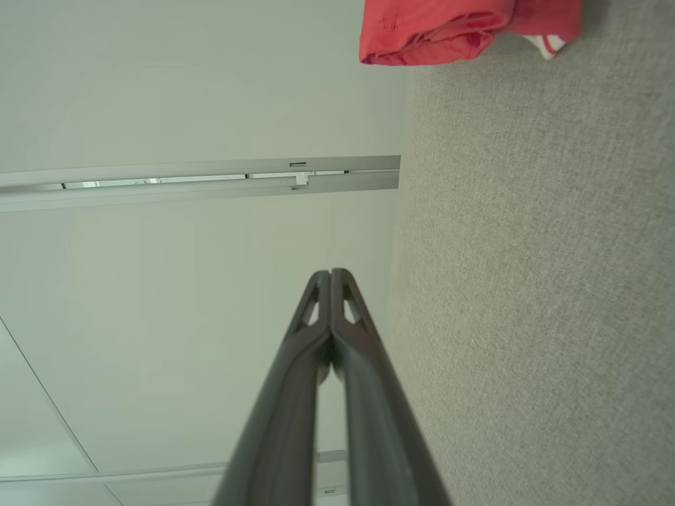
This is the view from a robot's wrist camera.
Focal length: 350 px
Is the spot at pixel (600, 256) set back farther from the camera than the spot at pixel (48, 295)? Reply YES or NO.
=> NO.
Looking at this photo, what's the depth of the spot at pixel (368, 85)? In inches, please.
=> Roughly 24.0 inches.
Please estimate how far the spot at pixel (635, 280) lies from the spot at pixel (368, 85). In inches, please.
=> Roughly 22.3 inches.
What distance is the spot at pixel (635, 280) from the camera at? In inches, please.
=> Roughly 5.4 inches.
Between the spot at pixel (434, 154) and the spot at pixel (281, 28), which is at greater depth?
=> The spot at pixel (281, 28).
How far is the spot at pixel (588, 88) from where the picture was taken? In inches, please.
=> Roughly 6.0 inches.
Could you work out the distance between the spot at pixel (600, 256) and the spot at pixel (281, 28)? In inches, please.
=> Roughly 22.3 inches.
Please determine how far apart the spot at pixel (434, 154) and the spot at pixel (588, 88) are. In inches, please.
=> Roughly 6.3 inches.
